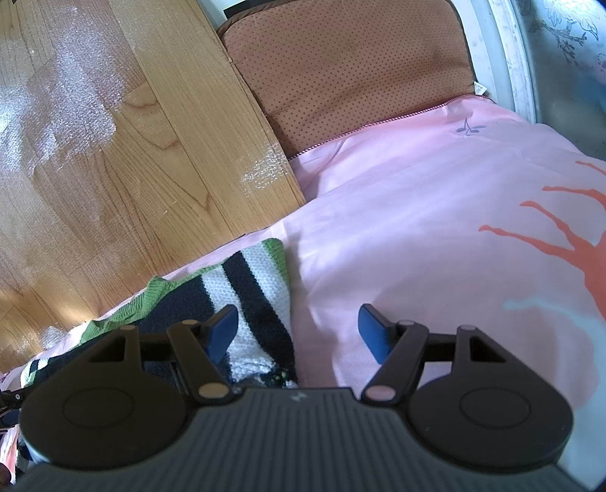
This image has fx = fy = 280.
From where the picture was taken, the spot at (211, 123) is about 25.1 cm away.
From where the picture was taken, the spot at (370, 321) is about 11.1 cm away.
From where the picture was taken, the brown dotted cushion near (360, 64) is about 24.4 cm away.
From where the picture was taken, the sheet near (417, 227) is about 20.5 cm away.
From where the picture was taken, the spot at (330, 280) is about 20.6 cm away.
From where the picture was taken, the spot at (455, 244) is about 17.6 cm away.
